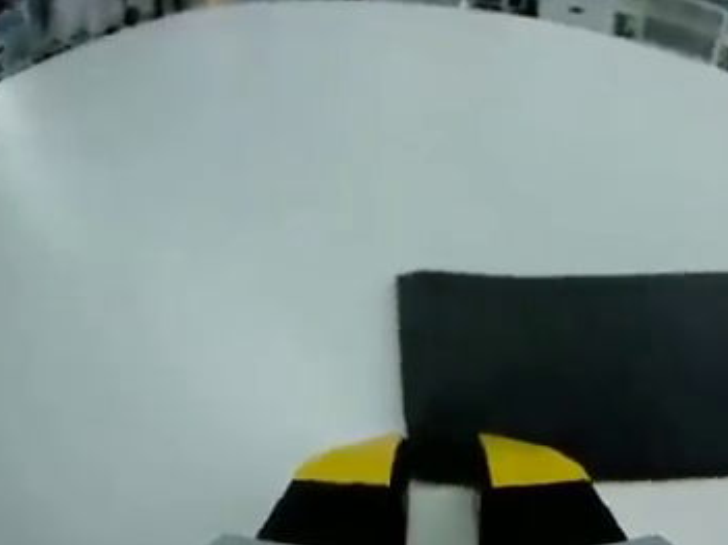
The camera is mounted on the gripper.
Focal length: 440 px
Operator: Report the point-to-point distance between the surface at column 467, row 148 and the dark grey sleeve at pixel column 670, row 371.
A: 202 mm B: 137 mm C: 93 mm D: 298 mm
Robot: A
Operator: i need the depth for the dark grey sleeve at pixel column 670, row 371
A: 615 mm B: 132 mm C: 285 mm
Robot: B
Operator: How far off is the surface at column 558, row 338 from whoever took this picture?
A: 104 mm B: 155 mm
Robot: B
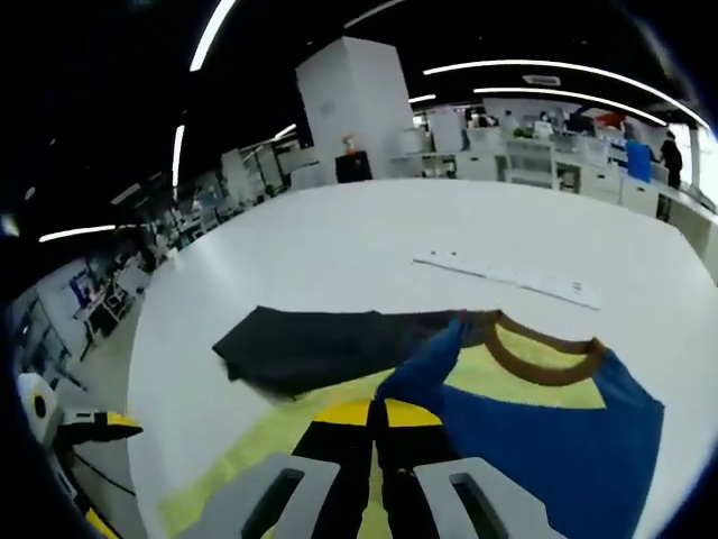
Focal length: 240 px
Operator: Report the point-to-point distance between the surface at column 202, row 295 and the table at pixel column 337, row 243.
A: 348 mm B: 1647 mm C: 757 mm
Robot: A
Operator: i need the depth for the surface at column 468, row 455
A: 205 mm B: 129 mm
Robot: B
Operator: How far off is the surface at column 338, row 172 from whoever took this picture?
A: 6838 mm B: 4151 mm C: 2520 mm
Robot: C
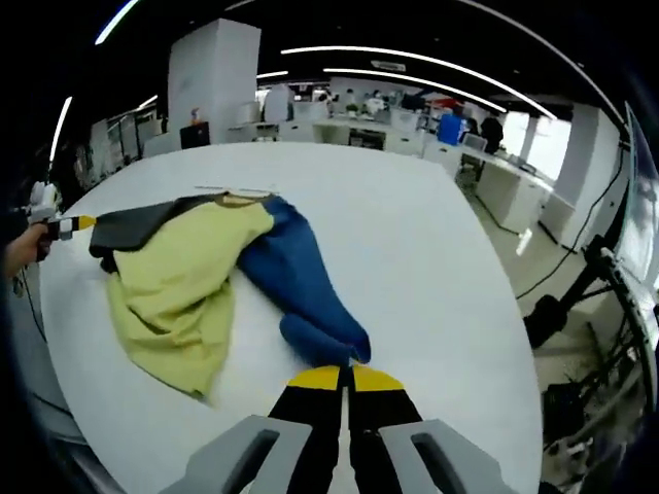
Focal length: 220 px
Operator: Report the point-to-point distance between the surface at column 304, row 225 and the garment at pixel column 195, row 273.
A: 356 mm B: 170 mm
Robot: B
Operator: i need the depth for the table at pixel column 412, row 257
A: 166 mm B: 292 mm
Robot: B
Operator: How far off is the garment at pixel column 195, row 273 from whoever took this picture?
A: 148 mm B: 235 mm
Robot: B
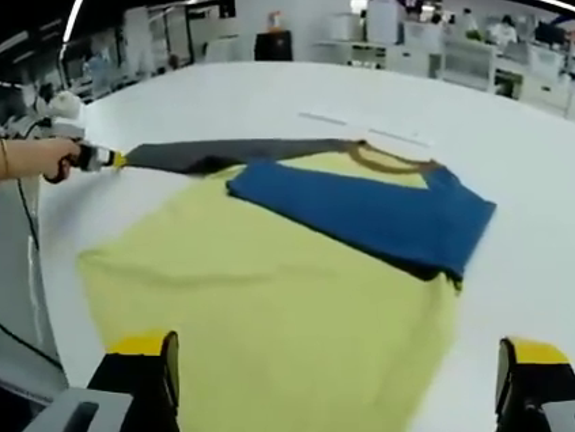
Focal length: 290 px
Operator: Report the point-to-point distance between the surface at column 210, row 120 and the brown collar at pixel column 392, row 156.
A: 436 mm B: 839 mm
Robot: A
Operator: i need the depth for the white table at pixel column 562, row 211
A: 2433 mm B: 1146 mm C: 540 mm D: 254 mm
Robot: D
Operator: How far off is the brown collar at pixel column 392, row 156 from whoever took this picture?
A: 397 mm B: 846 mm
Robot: A
